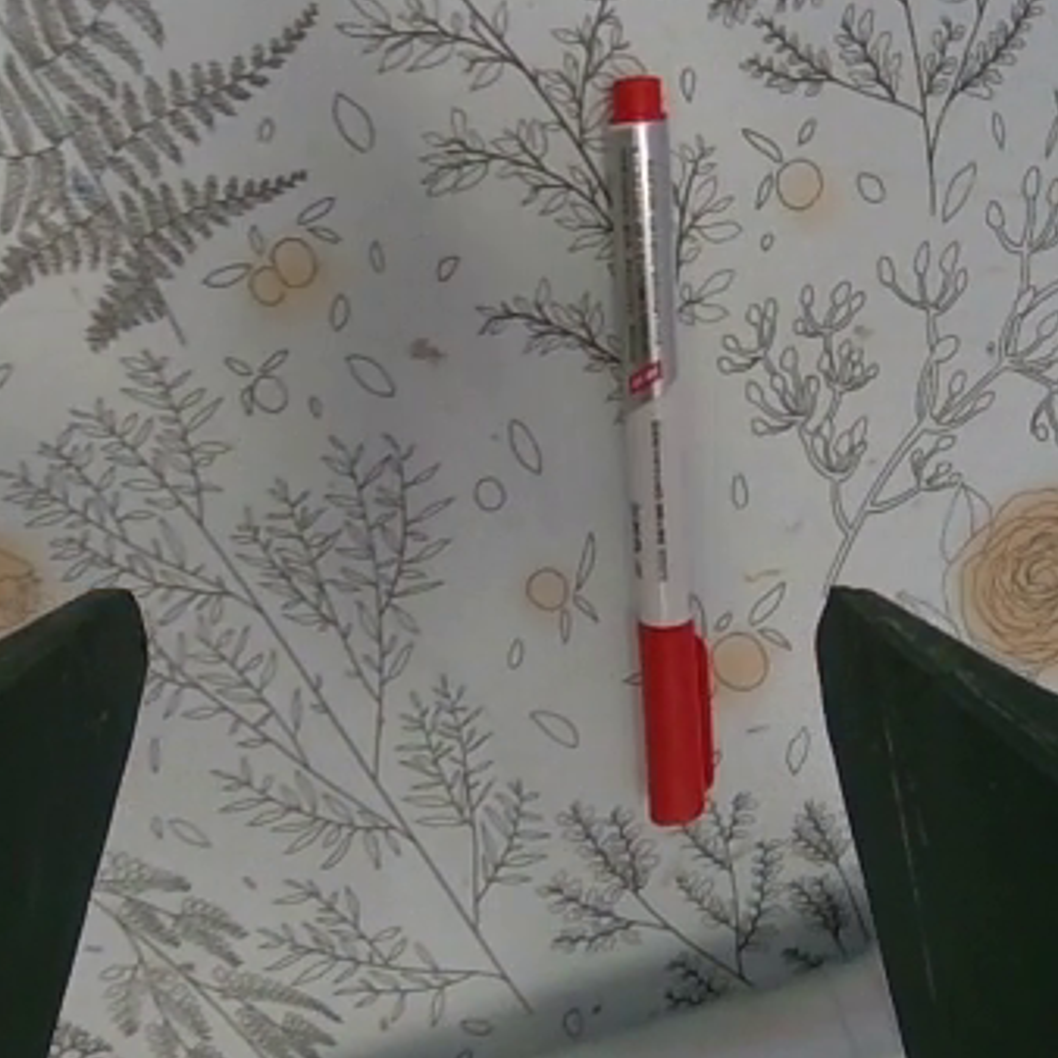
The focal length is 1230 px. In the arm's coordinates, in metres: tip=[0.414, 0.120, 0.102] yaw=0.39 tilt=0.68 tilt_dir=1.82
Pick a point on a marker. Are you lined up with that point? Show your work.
Marker: at (636, 139)
Going straight down, the gripper lands at: (434, 467)
Offset right in the image ≈ 0.035 m
Offset up in the image ≈ 0.060 m
Image right, in the arm's axes = (cos(yaw), sin(yaw)) = (cos(0.39), sin(0.39)) = (0.925, 0.380)
Image up, in the arm's axes = (-sin(yaw), cos(yaw)) = (-0.380, 0.925)
Move = offset right × image right + offset up × image up = 0.035 × (0.925, 0.380) + 0.060 × (-0.380, 0.925) = (0.010, 0.069) m
New position = tip + move = (0.414, 0.120) + (0.010, 0.069) = (0.424, 0.189) m
Distance to move = √(0.010² + 0.069²) = 0.070 m
Lined up (within 0.02 m)? 0.070 ≥ 0.02, so no
